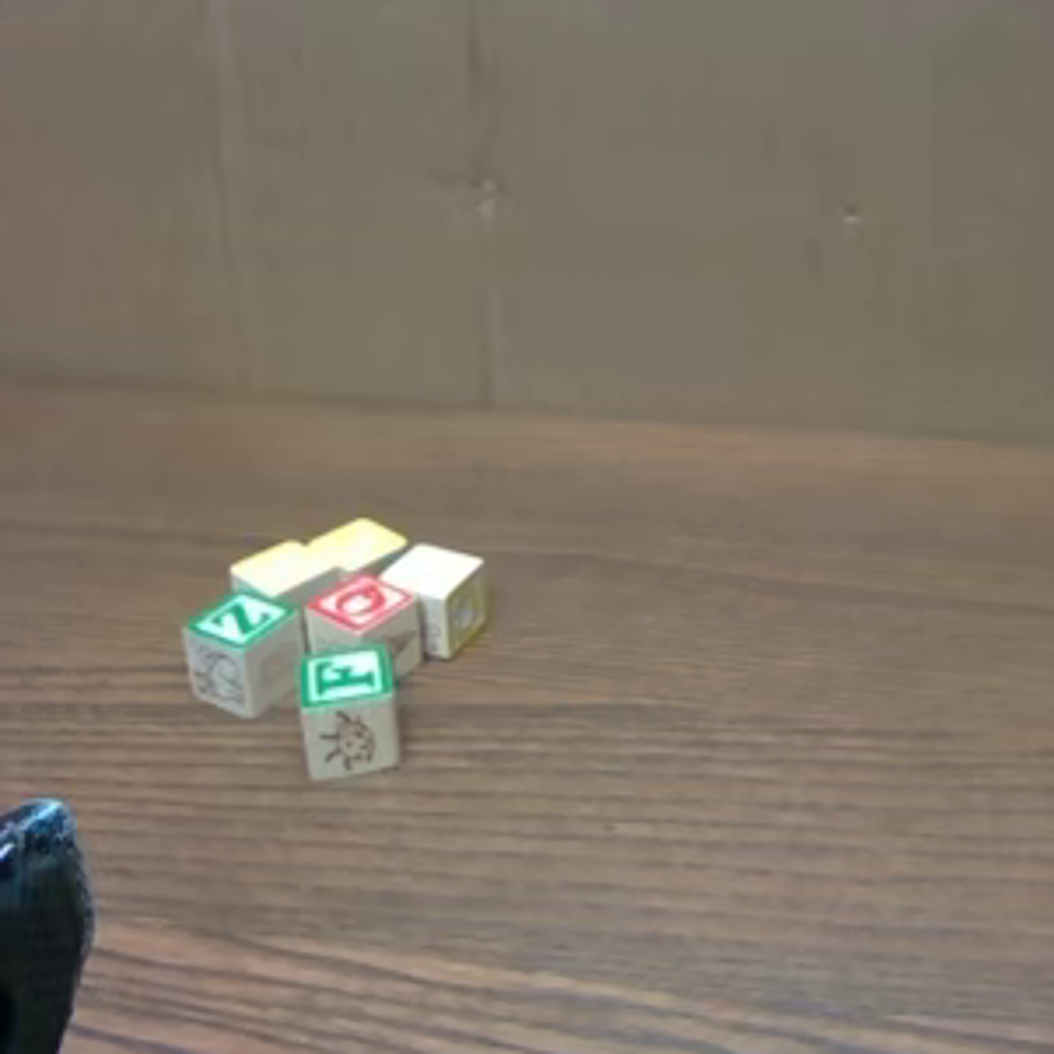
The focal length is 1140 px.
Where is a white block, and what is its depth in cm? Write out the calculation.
Pixel: (243, 635)
Edge pixels: (245, 593), (245, 716)
Span in the image = 716 − 593 = 123 px
True span ≈ 4.4 cm
Depth = focal length × true span ÷ span in the image = 1140 × 4.4 ÷ 123 = 40.8 cm
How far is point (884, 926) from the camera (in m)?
0.318
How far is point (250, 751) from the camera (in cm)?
38.5
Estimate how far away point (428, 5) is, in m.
0.567
